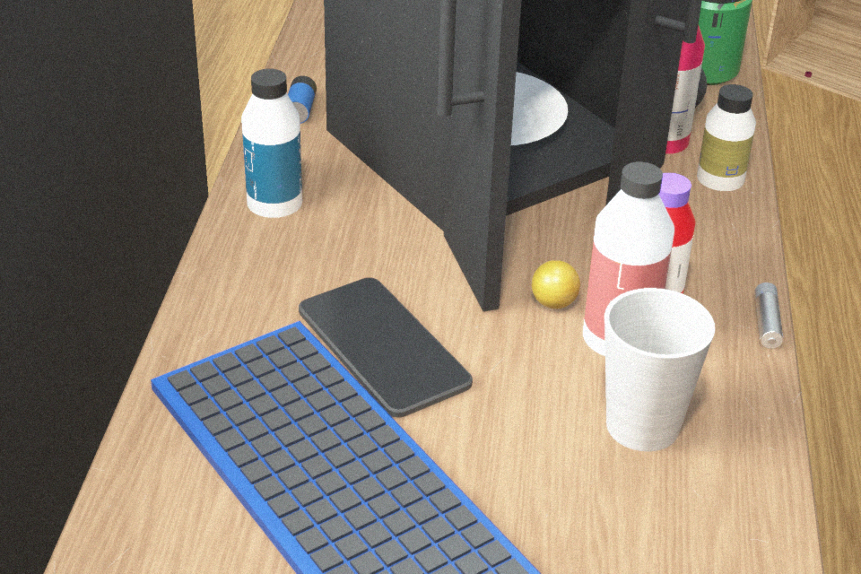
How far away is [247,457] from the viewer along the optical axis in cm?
100.5

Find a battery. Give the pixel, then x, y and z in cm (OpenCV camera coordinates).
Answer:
(302,95), at (-12.4, -18.6, 138.7)

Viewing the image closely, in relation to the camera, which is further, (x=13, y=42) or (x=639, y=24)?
(x=13, y=42)

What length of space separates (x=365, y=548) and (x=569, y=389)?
23.5cm

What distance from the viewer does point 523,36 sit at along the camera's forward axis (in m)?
1.45

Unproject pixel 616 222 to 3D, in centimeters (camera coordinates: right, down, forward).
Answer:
(13.9, -4.8, 106.3)

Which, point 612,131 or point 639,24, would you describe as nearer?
point 639,24

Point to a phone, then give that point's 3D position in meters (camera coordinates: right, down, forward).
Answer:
(385, 347), at (-0.036, 0.047, 1.117)

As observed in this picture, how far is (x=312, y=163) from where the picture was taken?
1337mm

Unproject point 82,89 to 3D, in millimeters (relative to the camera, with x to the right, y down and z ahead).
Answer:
(-356, -203, 1458)

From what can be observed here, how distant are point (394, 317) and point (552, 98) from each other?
349 millimetres

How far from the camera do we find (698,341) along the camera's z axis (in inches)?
40.37

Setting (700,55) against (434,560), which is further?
(700,55)

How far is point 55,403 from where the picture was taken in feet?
4.81

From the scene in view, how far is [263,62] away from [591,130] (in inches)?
60.29

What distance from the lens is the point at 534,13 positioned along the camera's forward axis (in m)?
1.42

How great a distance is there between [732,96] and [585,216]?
16.9 cm

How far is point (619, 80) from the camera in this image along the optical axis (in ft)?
4.40

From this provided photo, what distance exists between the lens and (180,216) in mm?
1892
